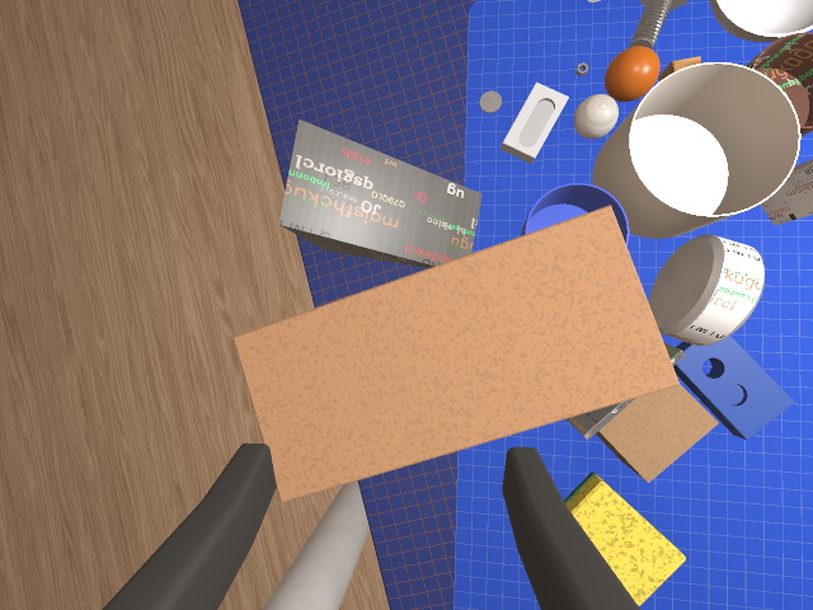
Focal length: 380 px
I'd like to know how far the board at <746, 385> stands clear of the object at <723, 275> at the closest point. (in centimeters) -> 1 cm.
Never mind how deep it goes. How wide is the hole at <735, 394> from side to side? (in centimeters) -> 2 cm.
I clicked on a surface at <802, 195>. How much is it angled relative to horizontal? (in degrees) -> 90°.
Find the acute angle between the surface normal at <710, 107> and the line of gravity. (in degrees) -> 90°.
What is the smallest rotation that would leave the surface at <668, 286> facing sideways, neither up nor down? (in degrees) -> 0°.
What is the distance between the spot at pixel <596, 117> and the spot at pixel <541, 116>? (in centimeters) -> 5 cm.
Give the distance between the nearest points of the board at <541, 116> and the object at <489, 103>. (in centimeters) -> 2 cm.
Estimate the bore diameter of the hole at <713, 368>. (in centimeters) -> 2 cm.
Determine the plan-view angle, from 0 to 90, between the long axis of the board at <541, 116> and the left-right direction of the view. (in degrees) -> 61°.
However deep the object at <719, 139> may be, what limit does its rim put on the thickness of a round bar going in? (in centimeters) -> 11 cm.
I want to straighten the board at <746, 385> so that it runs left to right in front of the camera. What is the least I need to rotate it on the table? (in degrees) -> 49°.
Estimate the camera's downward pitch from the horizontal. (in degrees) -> 83°.
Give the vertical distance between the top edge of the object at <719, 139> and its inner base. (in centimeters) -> 7 cm.
